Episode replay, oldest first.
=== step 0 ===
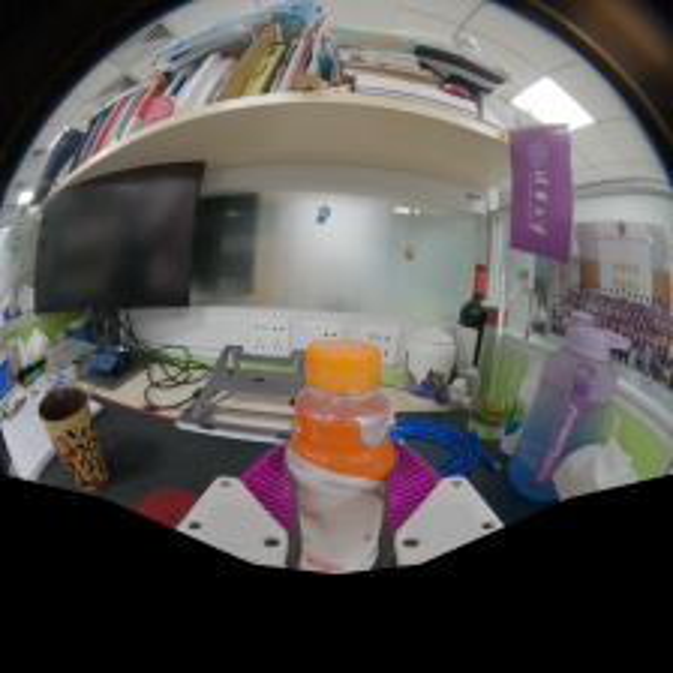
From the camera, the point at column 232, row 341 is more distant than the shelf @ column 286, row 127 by 23 cm.
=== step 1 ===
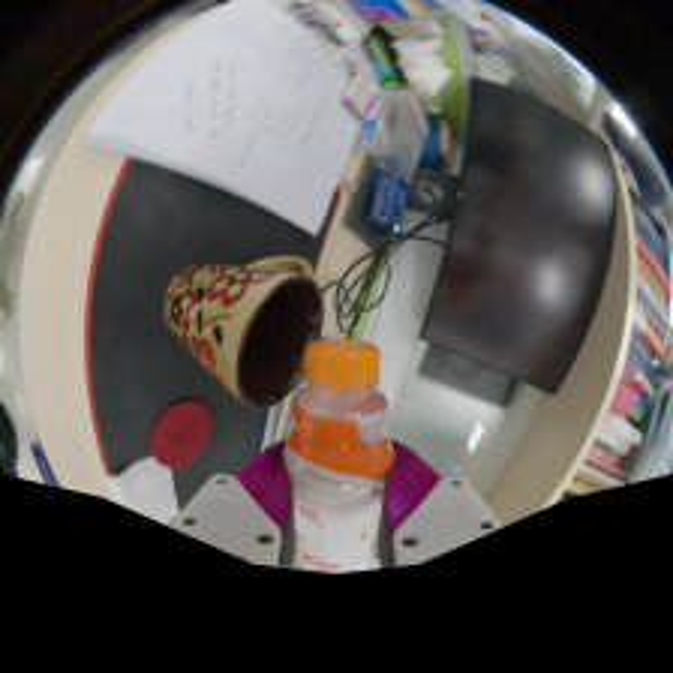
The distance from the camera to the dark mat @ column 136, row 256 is 13 cm.
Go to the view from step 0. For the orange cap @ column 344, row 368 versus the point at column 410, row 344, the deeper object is the point at column 410, row 344.
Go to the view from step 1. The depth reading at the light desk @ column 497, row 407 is 48 cm.
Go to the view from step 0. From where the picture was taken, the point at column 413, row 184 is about 48 cm away.
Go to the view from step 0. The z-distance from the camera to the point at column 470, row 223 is 52 cm.
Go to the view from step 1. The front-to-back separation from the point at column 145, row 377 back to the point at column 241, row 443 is 16 cm.
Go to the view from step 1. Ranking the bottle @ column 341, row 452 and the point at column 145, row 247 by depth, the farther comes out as the point at column 145, row 247.
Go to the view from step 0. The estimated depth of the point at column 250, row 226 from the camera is 51 cm.
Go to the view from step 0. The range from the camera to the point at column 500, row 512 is 20 cm.
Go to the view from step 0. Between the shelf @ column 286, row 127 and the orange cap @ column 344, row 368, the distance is 41 cm.
